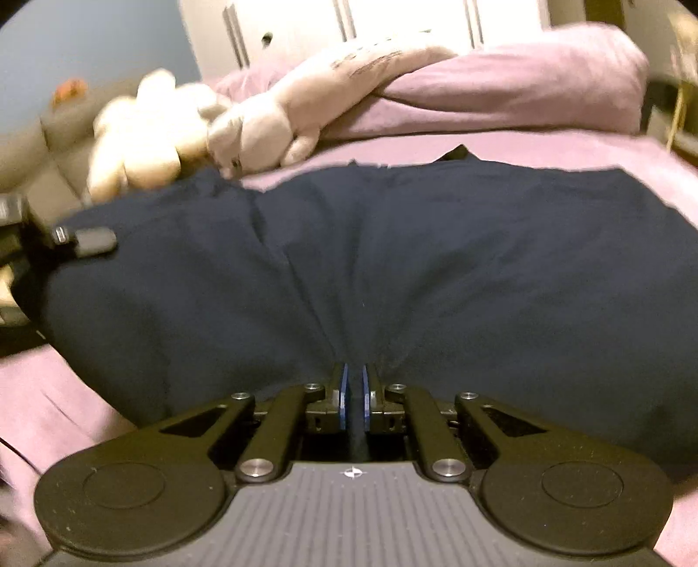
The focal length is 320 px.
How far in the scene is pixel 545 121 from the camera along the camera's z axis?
1.552ft

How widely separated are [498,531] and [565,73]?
0.686 meters

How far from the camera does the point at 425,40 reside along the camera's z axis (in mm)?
570

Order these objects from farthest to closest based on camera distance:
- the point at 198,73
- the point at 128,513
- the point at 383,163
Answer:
the point at 198,73 > the point at 383,163 > the point at 128,513

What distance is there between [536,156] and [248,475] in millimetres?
525

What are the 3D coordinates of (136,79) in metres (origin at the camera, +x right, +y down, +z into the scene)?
(-1.145, -1.146, 1.139)

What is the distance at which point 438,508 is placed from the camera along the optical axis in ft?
0.150

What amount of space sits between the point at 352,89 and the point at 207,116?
1.012 feet

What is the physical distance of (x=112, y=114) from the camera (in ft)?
2.218

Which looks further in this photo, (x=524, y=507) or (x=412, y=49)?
(x=412, y=49)

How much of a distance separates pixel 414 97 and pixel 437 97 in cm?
4.9

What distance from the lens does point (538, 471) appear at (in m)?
0.050

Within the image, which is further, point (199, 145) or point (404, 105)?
point (199, 145)

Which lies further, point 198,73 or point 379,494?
point 198,73

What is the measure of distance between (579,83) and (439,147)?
0.325 meters

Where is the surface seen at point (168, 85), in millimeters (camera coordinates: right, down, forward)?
(-599, -683, 762)

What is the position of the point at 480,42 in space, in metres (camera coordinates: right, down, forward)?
(0.784, -1.557, 1.435)

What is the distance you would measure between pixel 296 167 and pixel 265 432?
0.624m

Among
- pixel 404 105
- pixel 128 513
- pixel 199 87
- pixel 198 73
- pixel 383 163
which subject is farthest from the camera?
pixel 198 73

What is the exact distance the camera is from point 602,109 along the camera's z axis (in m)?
0.401

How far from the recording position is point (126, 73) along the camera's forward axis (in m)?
1.311

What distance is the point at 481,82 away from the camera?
0.482 m

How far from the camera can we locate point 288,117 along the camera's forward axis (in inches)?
23.18
